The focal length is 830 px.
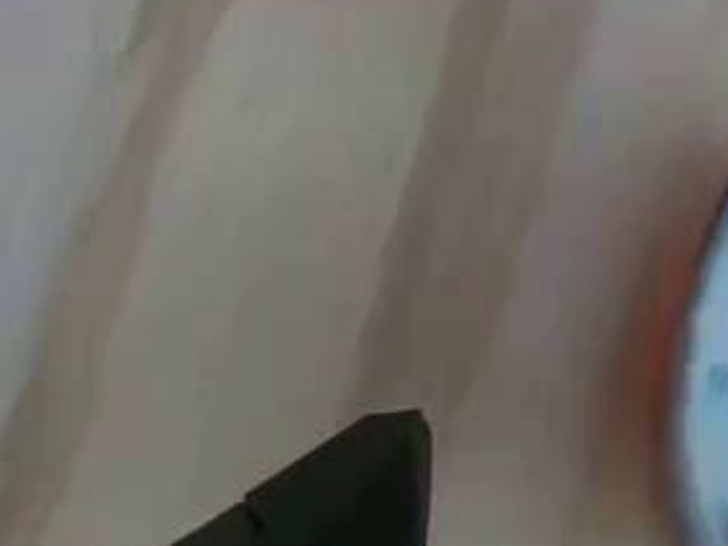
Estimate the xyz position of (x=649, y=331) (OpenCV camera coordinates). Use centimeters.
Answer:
(5.4, 1.1, 14.9)

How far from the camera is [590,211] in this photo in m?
0.15

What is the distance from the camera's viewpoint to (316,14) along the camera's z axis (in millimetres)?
139

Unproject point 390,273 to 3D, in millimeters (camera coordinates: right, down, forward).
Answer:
(5, 0, 142)

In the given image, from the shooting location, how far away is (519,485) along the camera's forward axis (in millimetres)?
147

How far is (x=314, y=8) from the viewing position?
5.46 inches

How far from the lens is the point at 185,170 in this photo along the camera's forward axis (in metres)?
0.14

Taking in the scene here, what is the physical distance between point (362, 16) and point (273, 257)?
0.139 ft

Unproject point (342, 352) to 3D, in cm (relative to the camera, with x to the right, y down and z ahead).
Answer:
(-0.3, 1.3, 14.1)

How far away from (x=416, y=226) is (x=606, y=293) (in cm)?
3.7

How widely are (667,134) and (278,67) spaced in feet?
0.23

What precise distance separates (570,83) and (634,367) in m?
0.05

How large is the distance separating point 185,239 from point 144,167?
12mm

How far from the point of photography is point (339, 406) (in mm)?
142

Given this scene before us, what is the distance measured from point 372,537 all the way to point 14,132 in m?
0.09

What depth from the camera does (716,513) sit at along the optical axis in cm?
12.9

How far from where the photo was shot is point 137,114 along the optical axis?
13.6 cm

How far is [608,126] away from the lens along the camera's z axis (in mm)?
147
